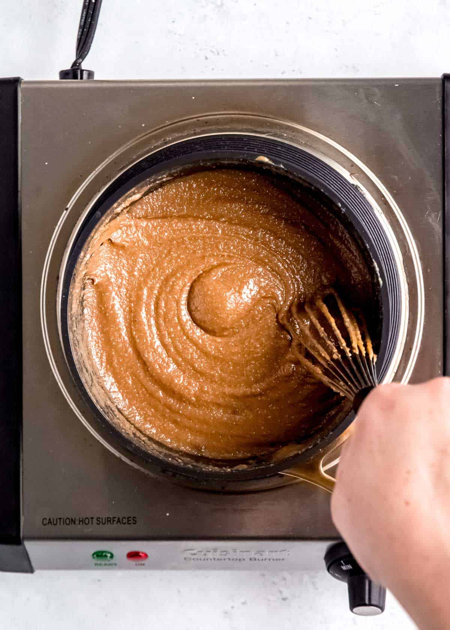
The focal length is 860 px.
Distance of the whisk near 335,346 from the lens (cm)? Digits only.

51.3

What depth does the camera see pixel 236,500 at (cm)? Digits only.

51.1

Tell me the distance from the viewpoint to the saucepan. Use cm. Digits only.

49.0

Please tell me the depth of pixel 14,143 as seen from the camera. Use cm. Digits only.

51.1

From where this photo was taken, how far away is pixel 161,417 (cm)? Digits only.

51.6

